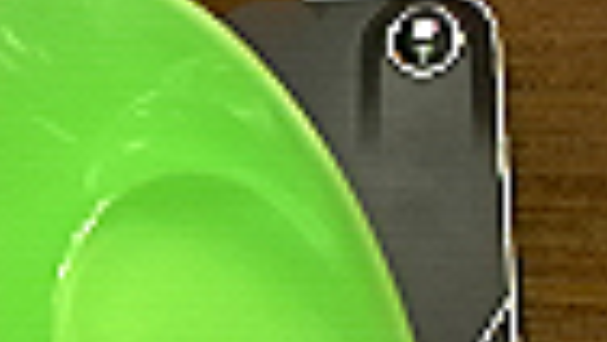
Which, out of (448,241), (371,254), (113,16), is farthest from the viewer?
(448,241)

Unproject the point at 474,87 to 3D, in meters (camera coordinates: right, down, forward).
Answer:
(0.128, -0.062, 0.445)

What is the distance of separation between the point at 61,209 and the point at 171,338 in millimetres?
54

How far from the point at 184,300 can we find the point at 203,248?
16 millimetres

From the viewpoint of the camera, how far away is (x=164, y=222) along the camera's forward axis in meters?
0.168

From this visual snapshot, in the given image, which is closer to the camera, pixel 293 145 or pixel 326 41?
pixel 293 145

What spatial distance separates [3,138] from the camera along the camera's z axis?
16.9 cm

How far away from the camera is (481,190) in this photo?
16.92 inches

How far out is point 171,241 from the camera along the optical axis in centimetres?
16.6

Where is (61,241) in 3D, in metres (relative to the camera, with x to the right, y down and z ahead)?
(-0.076, 0.022, 0.181)

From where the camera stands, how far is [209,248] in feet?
0.532

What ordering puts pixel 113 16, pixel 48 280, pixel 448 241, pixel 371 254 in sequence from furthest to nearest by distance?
pixel 448 241 → pixel 48 280 → pixel 113 16 → pixel 371 254

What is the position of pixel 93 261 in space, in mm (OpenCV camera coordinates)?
(-64, 28, 176)

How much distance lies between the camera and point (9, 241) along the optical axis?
177 mm

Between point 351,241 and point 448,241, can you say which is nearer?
point 351,241

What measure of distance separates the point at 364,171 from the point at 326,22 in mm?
124

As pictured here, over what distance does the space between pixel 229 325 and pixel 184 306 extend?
1.5cm

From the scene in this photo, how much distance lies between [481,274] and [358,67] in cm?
18.1

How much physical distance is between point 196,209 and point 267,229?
23mm

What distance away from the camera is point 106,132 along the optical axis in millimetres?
169

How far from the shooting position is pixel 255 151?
144mm

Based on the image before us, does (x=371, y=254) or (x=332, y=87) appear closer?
(x=371, y=254)

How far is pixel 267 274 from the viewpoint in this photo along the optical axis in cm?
15.5
